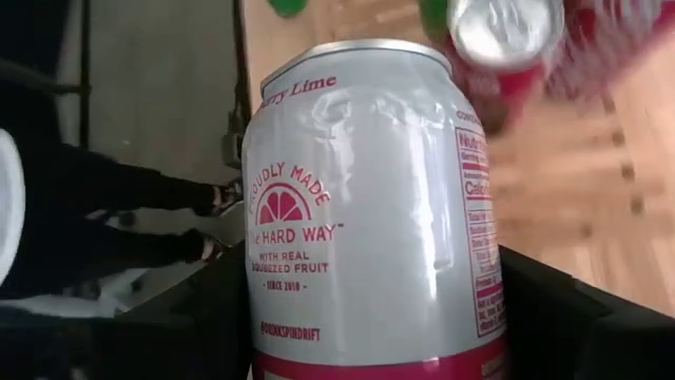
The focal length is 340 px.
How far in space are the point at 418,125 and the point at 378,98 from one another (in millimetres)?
10

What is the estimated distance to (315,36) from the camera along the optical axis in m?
0.553

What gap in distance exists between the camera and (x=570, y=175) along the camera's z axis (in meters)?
0.413

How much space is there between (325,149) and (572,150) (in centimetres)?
45.0

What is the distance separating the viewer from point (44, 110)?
1883mm

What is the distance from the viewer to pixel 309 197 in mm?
70

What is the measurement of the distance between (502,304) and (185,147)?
72.96 inches

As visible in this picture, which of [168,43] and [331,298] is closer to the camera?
[331,298]

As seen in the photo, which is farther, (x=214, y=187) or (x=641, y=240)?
(x=214, y=187)

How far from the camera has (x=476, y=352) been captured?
69mm

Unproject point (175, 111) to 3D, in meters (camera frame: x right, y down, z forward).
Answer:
(-0.878, -0.411, 1.773)

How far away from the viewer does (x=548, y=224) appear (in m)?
0.410

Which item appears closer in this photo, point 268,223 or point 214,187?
point 268,223

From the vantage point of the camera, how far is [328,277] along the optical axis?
0.221 ft

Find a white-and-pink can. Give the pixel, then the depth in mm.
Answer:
(369, 201), 68 mm

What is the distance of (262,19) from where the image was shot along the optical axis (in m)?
0.592

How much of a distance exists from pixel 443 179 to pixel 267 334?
5.0 cm

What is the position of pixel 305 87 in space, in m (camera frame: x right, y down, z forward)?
(-0.009, -0.023, 0.075)
